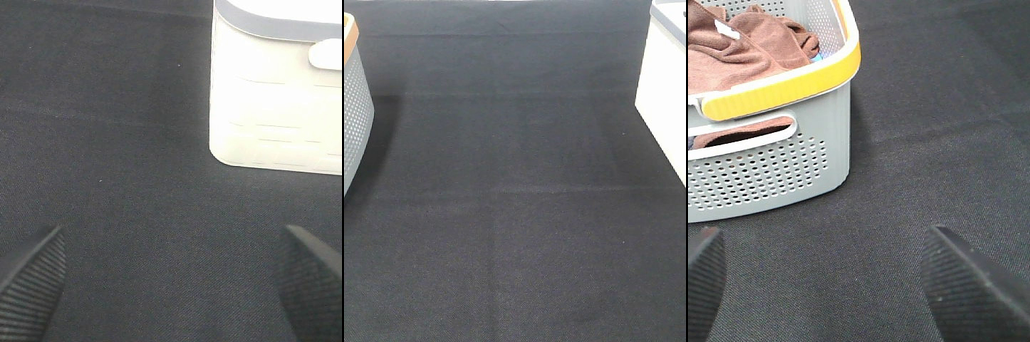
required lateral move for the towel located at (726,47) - left
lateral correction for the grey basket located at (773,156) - left: 4.5 cm
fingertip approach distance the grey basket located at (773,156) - 23.2 cm
